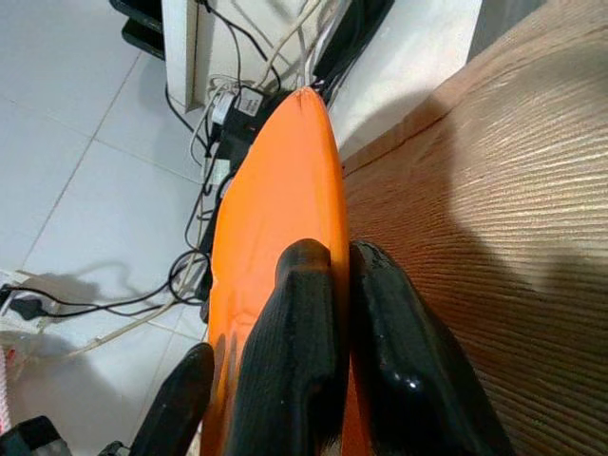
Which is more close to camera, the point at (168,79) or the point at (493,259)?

the point at (493,259)

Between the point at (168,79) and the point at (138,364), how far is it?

54.0 cm

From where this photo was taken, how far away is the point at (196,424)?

16.6 cm

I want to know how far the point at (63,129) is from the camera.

75.0 cm

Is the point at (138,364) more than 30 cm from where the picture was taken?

yes

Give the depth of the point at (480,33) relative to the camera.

14.8 cm

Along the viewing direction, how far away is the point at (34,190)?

71.7 cm

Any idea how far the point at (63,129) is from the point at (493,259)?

86.0 cm

